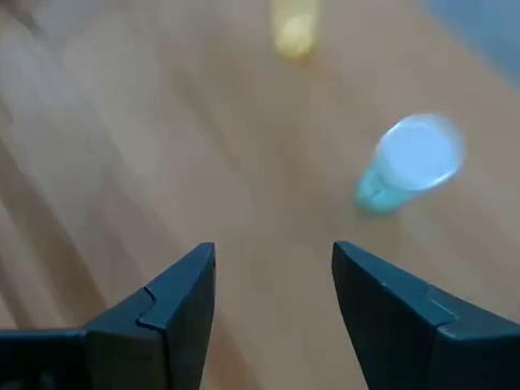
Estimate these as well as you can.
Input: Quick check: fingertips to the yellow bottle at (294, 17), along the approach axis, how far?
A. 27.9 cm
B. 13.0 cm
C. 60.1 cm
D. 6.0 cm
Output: B. 13.0 cm
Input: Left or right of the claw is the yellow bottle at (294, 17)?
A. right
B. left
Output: A. right
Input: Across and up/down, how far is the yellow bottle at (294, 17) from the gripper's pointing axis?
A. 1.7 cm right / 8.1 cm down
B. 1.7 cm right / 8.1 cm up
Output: B. 1.7 cm right / 8.1 cm up
